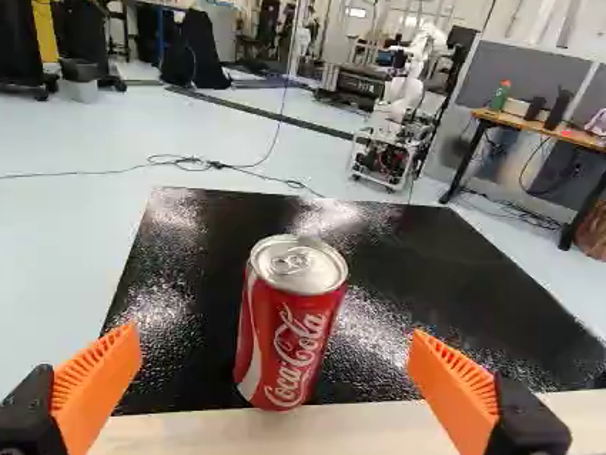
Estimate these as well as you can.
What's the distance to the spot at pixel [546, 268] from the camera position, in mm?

Depth: 2306 millimetres.

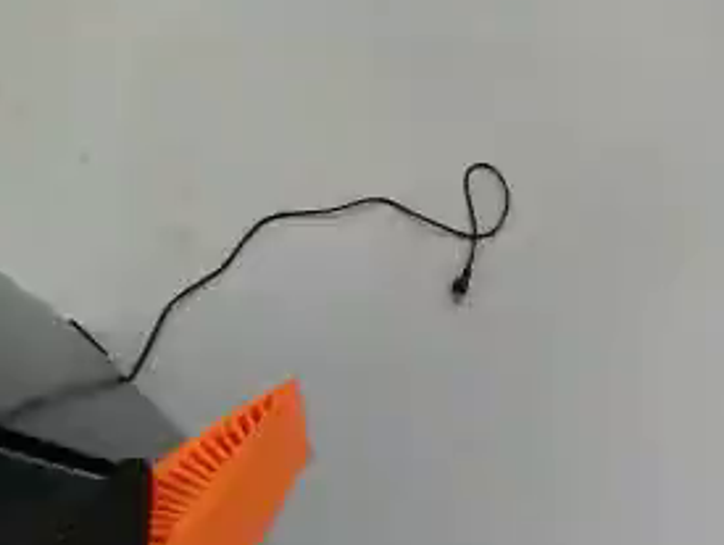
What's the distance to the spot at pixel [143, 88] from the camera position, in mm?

Depth: 1364 millimetres.

